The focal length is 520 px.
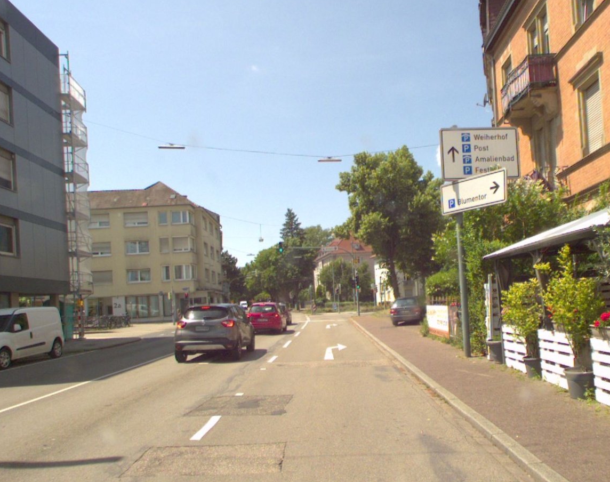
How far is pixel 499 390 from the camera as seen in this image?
7617mm

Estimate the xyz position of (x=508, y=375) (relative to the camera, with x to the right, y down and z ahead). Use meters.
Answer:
(3.66, 2.36, 8.77)

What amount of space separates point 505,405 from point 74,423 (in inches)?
229

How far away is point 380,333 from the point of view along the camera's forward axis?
22828mm

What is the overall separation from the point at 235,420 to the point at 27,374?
9.84 meters

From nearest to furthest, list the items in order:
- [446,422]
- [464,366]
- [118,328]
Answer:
1. [446,422]
2. [464,366]
3. [118,328]

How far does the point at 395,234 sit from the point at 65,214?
20952mm

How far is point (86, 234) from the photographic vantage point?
95.0 feet

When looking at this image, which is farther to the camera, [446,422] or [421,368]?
[421,368]

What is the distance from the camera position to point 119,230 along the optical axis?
56.1 metres

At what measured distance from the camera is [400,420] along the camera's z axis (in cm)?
635

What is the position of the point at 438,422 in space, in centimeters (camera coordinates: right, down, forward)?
(167, 222, 610)

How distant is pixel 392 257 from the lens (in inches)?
1508

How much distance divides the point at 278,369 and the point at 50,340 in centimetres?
1027

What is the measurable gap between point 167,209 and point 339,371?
48.1m

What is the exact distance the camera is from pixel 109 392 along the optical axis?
9.60 meters

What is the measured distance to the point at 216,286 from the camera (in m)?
65.2

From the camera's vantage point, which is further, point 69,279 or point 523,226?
point 69,279

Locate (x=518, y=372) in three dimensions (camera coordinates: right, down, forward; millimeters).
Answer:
(3873, 2349, 8853)

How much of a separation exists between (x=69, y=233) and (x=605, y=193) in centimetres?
2459

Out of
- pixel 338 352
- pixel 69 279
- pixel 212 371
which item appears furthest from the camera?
pixel 69 279

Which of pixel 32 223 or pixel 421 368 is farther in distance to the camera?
pixel 32 223

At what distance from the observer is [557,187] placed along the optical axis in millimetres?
14405
